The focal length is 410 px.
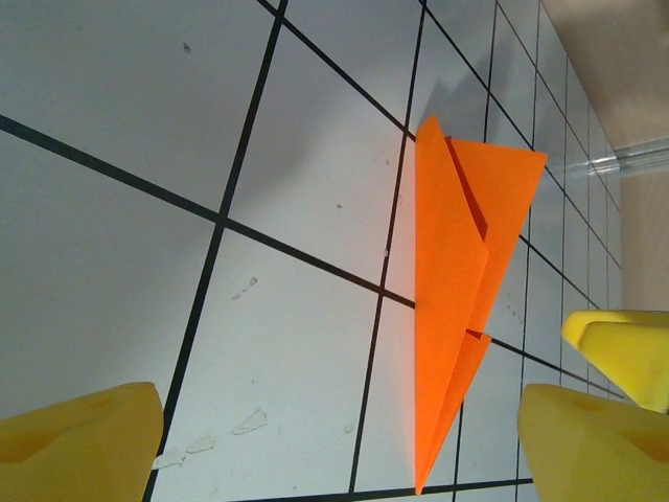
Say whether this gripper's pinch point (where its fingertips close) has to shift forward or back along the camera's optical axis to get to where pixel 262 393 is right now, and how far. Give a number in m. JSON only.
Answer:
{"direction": "forward", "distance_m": 0.070}

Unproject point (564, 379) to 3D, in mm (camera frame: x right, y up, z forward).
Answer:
(241, -130, 425)

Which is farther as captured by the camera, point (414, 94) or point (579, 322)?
point (414, 94)

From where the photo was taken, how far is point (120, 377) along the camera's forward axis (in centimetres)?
12.7

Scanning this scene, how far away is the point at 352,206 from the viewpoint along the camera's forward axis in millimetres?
210

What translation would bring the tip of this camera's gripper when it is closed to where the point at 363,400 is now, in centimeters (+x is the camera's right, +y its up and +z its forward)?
(1.4, -3.8, 11.1)

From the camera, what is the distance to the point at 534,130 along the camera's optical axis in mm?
416

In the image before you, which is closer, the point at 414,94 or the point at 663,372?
the point at 663,372

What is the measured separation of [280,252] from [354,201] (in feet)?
0.18

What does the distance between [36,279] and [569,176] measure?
536 millimetres

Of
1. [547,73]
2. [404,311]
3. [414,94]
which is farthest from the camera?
[547,73]

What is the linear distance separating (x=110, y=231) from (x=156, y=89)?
0.173 feet

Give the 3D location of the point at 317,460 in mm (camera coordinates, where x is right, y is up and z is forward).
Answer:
(-7, -91, 181)

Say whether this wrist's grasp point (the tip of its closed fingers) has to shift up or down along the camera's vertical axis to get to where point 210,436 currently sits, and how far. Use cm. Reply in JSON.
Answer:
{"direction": "down", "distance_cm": 3.1}

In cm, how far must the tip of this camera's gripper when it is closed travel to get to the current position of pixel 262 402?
7.9

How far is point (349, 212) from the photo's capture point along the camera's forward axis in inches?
8.19

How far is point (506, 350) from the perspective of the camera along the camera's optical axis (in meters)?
0.33

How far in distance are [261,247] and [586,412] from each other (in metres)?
0.12

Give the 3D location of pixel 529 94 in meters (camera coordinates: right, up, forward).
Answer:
(0.199, 0.160, 0.414)

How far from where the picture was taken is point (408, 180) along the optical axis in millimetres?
248

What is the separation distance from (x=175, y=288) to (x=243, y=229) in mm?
36

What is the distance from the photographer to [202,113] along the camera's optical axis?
0.507 ft

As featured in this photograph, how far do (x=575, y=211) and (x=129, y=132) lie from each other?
1.686 ft

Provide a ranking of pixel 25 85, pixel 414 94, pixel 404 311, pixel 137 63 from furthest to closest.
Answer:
pixel 414 94
pixel 404 311
pixel 137 63
pixel 25 85

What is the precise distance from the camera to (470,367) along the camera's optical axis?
0.25 metres

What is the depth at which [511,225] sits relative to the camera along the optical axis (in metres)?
0.22

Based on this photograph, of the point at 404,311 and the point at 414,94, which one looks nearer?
the point at 404,311
